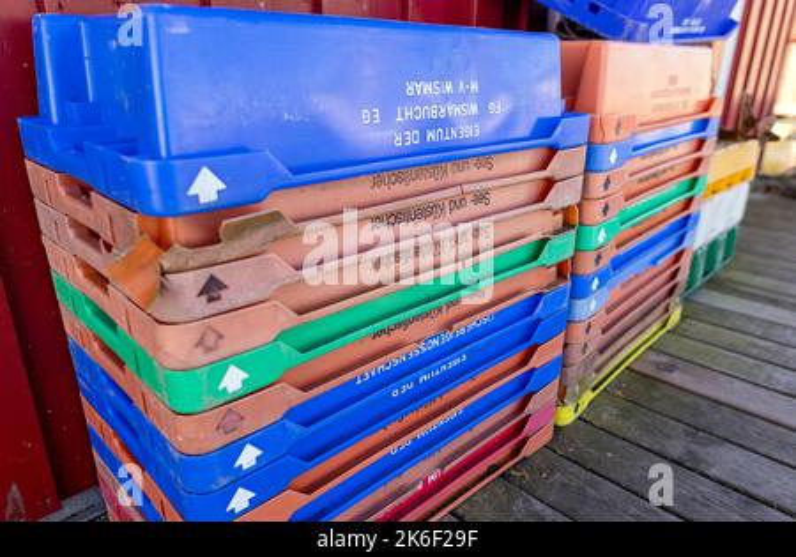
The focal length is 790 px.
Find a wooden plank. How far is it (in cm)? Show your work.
Location: (581, 490)
Edges: (512, 469), (673, 520)
Apparent size = √((673 − 512)² + (520 − 469)²) = 169 px
Actual size ≈ 31.1 cm
Depth = focal length × actual size / apparent size = 790 × 31.1 / 169 = 145.4 cm
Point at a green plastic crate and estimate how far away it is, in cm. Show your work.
Location: (305, 336)
Edges: (131, 368), (570, 255)
Apparent size = √((570 − 131)² + (368 − 255)²) = 453 px
Actual size ≈ 62.6 cm
Depth = focal length × actual size / apparent size = 790 × 62.6 / 453 = 109.2 cm
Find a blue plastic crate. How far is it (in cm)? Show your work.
Location: (280, 101)
Edges: (20, 122), (588, 117)
Apparent size = √((588 − 20)² + (122 − 117)²) = 568 px
Actual size ≈ 71.6 cm
Depth = focal length × actual size / apparent size = 790 × 71.6 / 568 = 99.6 cm
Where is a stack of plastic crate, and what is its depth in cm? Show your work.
Location: (632, 200)
Edges: (572, 419), (657, 45)
Apparent size = √((657 − 572)² + (419 − 45)²) = 384 px
Actual size ≈ 80.6 cm
Depth = focal length × actual size / apparent size = 790 × 80.6 / 384 = 165.8 cm
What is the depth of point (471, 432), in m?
1.382
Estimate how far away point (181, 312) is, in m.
0.921
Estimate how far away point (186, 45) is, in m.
0.881
